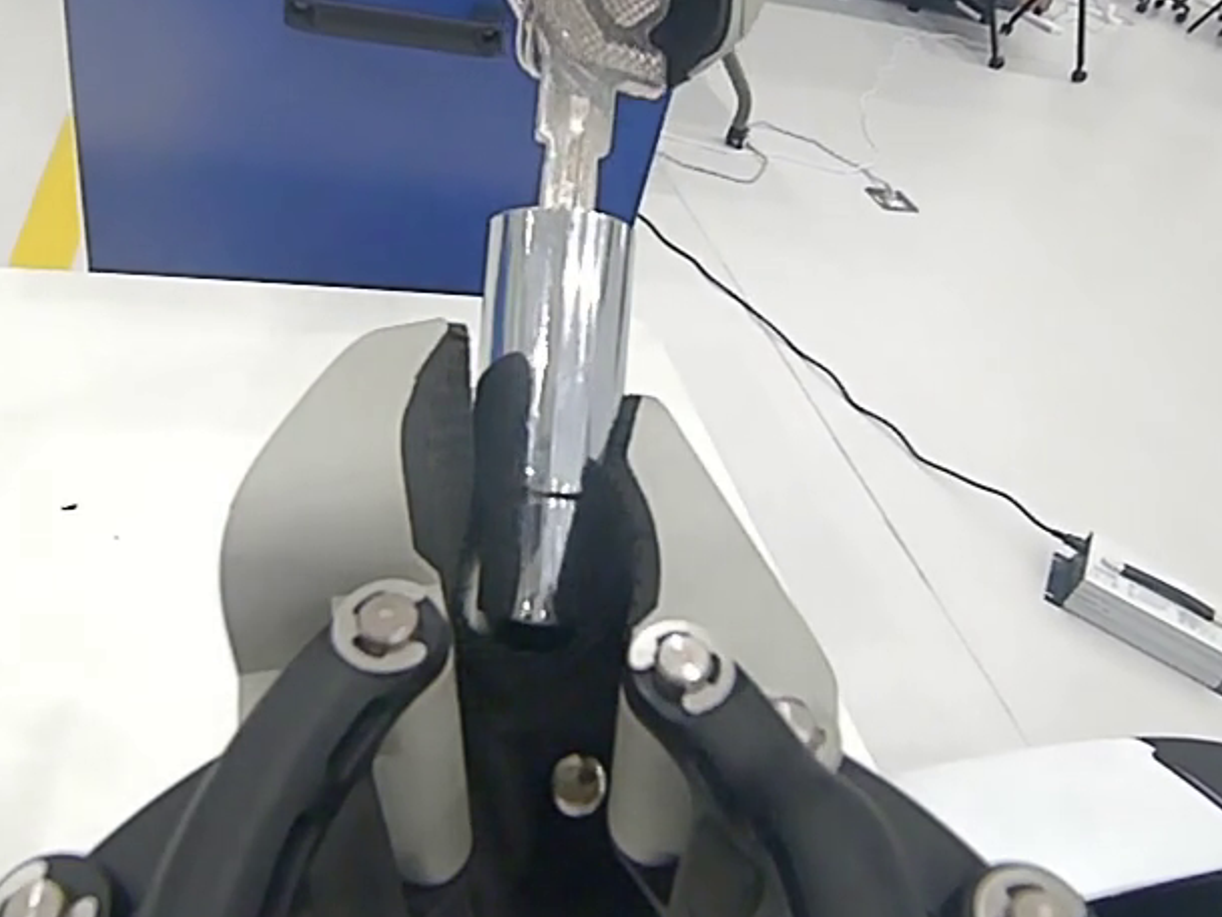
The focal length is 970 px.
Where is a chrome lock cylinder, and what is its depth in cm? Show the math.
Pixel: (556, 354)
Edges: (550, 623), (559, 210)
Size in pixels = √((559 − 550)² + (623 − 210)²) = 413 px
True size ≈ 5.2 cm
Depth = focal length × true size / size in pixels = 970 × 5.2 / 413 = 12.2 cm
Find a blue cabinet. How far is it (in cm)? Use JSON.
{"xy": [219, 27], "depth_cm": 60.9}
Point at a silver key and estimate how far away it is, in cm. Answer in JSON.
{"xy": [580, 27], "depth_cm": 13.2}
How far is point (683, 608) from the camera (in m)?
0.097
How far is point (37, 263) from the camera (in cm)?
159.1
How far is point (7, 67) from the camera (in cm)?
209.8
